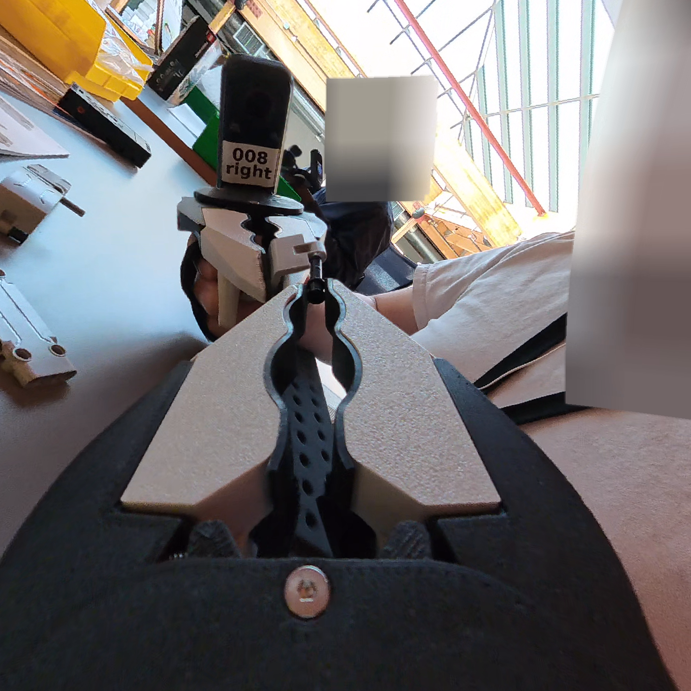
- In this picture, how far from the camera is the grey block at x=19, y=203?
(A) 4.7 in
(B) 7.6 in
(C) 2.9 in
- (B) 7.6 in
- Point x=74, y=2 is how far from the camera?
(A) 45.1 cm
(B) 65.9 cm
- (A) 45.1 cm
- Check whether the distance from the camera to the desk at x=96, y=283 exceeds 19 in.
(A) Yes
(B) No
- (B) No
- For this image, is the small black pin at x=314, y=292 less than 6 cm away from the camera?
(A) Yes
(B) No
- (B) No
